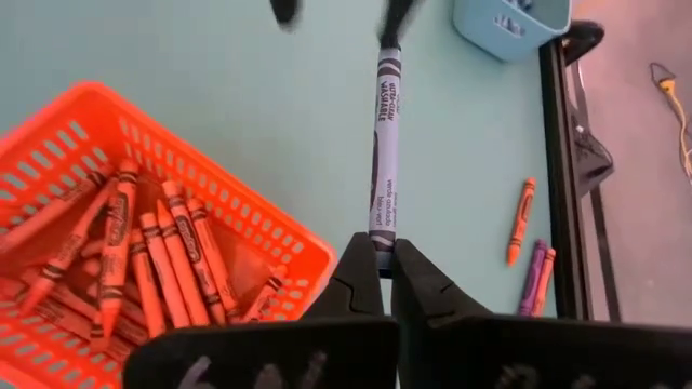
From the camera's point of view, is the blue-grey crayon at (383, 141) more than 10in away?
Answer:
no
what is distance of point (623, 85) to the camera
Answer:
about 184.3cm
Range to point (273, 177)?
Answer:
about 24.1cm
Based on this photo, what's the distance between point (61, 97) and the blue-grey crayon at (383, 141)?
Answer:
about 15.2cm
